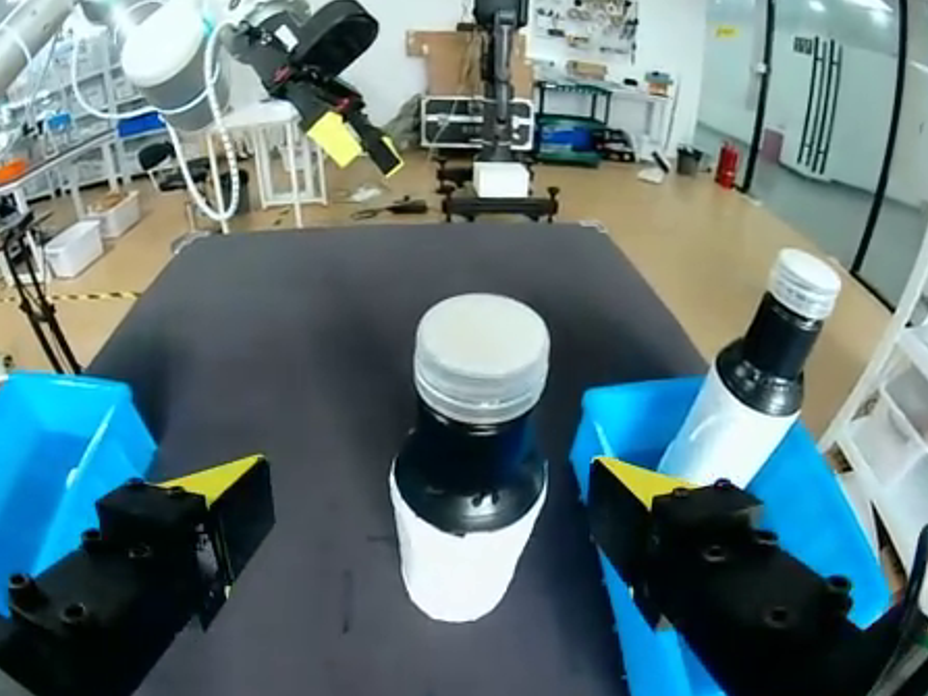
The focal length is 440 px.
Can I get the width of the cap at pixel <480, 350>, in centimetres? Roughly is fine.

Approx. 4 centimetres

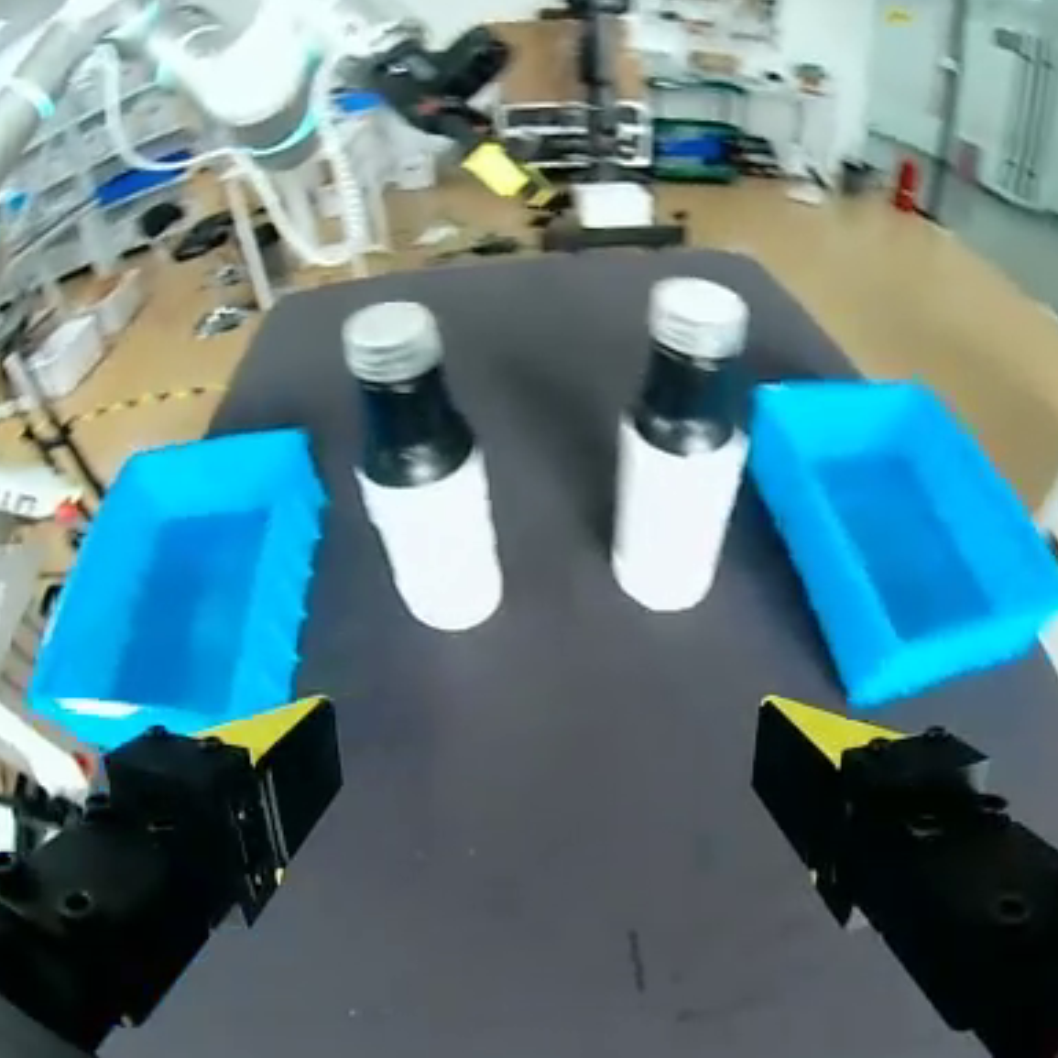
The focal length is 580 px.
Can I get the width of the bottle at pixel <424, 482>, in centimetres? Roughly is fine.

Approx. 6 centimetres

